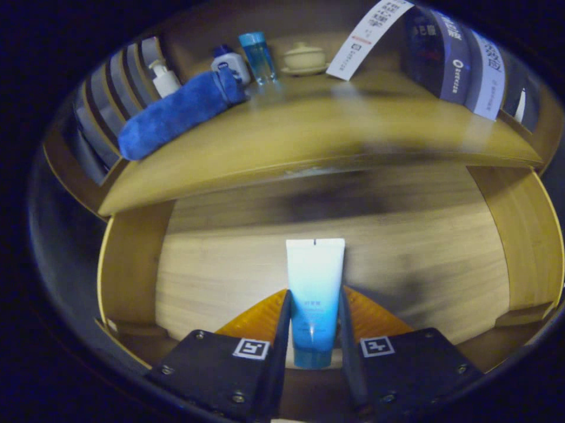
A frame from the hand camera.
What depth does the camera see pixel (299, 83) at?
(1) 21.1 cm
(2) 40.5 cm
(1)
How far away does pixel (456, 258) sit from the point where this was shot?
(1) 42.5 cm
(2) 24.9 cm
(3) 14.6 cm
(3)
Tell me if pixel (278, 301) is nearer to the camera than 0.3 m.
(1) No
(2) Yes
(2)
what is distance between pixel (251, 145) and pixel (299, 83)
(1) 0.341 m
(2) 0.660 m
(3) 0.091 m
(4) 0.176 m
(4)
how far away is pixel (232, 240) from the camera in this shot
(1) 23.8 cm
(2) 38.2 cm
(1)
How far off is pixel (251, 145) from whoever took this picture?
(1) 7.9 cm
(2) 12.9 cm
(2)
